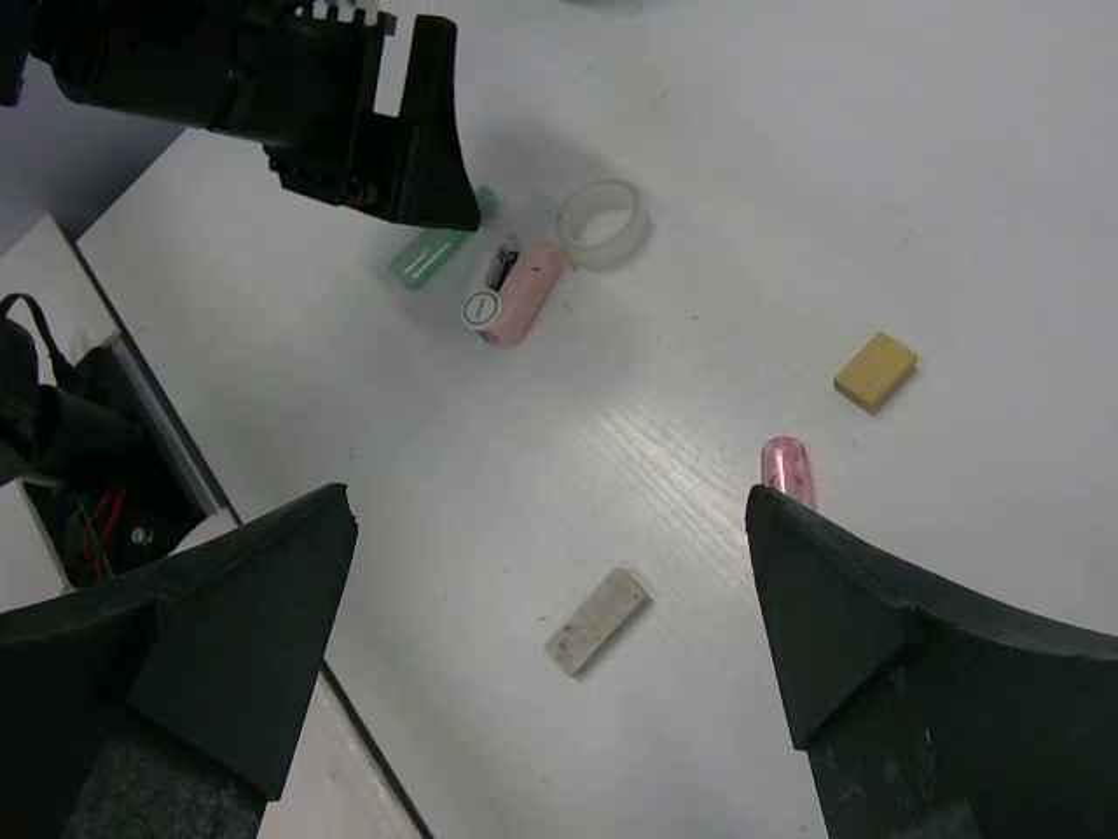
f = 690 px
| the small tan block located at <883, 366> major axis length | 3.6 cm |
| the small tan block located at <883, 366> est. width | 2.4 cm |
